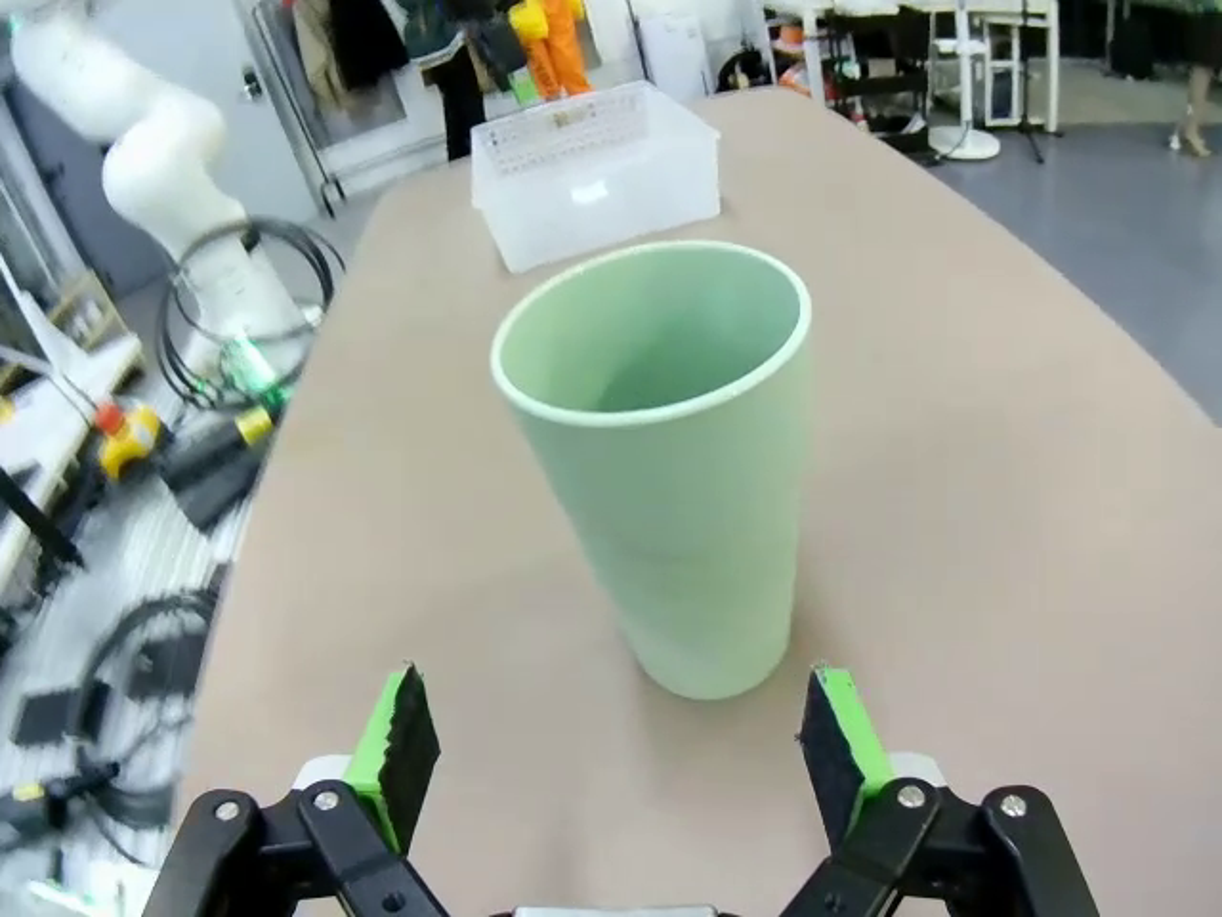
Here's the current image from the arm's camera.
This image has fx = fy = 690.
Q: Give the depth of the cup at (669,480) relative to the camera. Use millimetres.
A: The depth is 168 mm.
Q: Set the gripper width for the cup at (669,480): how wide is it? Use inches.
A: It's about 2.9 in across.
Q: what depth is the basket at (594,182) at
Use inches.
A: Estimated at 20.2 in.
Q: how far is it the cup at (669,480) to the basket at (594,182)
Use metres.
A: About 0.420 m.
